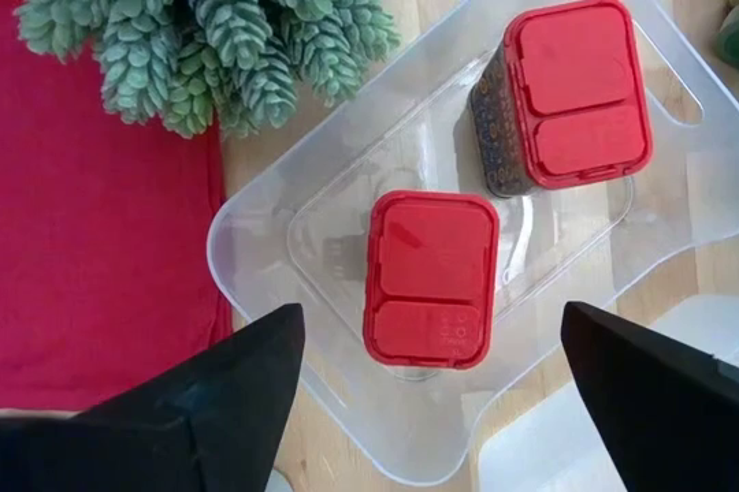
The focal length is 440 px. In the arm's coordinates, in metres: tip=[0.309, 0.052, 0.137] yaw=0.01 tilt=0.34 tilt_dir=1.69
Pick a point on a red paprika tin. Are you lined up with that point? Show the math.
Red paprika tin: at (431, 248)
Spot straight below the gripper: (427, 289)
Offset right in the picture ≈ 0.001 m
Offset up in the picture ≈ 0.016 m
Picture right, in the arm's axes = (cos(yaw), sin(yaw)) = (cos(0.01), sin(0.01)) = (1.000, 0.010)
Picture up, in the arm's axes = (-sin(yaw), cos(yaw)) = (-0.010, 1.000)
Move = offset right × picture right + offset up × picture up = 0.001 × (1.000, 0.010) + 0.016 × (-0.010, 1.000) = (0.001, 0.016) m
Target = tip + move = (0.309, 0.052) + (0.001, 0.016) = (0.310, 0.068) m
Length of the move = √(0.001² + 0.016²) = 0.016 m
Lined up (within 0.02 m)? 0.016 < 0.02, so yes
